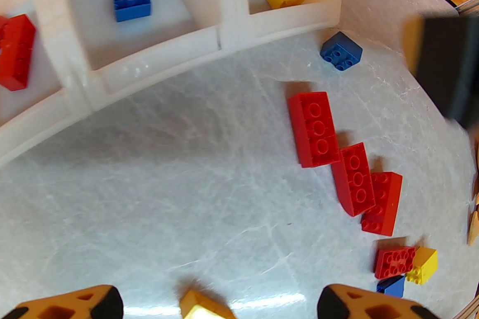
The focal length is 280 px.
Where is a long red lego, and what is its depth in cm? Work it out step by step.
Location: (311, 115)
Edge pixels: (306, 92), (321, 165)
Apparent size = sqrt((321 - 306)^2 + (165 - 92)^2) = 75 px
Physical size ≈ 6.4 cm
Distance = focal length * physical size / apparent size = 280 * 6.4 / 75 = 23.9 cm
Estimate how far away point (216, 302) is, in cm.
22.0
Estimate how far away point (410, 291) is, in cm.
27.1
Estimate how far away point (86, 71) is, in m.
0.161
